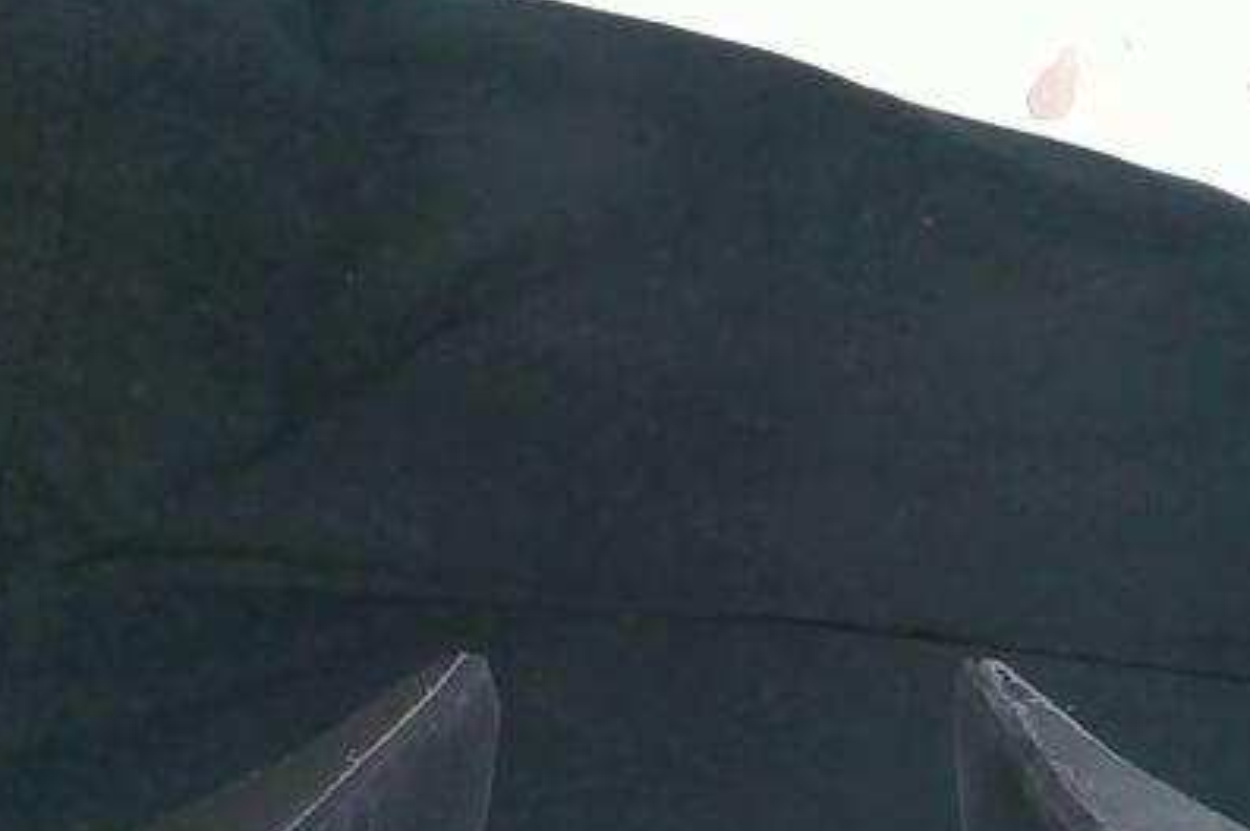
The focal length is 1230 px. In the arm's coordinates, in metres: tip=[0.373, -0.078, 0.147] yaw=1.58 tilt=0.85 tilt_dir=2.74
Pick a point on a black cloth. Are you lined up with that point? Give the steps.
Black cloth: pixel (379, 316)
Spot straight below the gripper: (494, 540)
Error right in the picture ≈ -0.025 m
Error up in the picture ≈ 0.048 m
Picture right, in the arm's axes = (cos(yaw), sin(yaw)) = (cos(1.58), sin(1.58)) = (-0.009, 1.000)
Picture up, in the arm's axes = (-sin(yaw), cos(yaw)) = (-1.000, -0.009)
Move = error right * picture right + error up * picture up = -0.025 * (-0.009, 1.000) + 0.048 * (-1.000, -0.009) = (-0.048, -0.025) m
Goal = tip + move = (0.373, -0.078) + (-0.048, -0.025) = (0.325, -0.103) m
Distance to move = sqrt((-0.048)^2 + (-0.025)^2) = 0.054 m
Lined up (within 0.02 m)? 0.054 >= 0.02, so no
